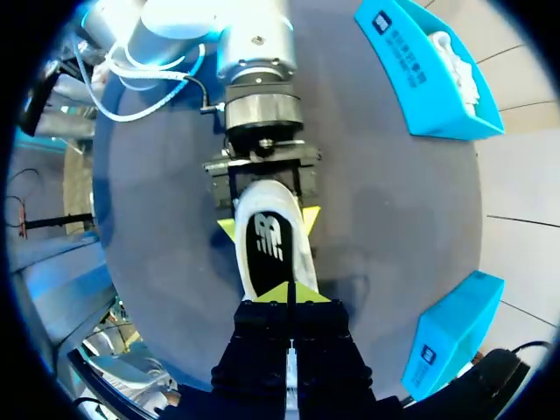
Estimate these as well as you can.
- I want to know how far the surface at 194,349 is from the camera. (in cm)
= 25.3
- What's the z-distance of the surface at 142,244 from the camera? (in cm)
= 22.9
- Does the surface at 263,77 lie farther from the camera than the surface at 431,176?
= no
